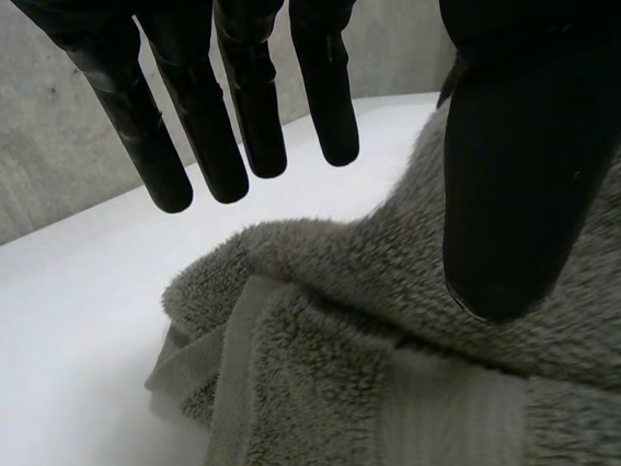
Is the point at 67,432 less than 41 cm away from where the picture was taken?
Yes
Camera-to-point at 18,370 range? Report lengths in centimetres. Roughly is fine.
About 26 cm
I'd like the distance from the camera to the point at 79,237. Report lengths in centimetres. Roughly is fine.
About 48 cm
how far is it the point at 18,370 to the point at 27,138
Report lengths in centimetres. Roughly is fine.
About 38 cm
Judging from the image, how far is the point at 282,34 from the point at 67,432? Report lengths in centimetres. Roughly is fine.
About 75 cm
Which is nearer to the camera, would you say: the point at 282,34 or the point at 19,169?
The point at 19,169
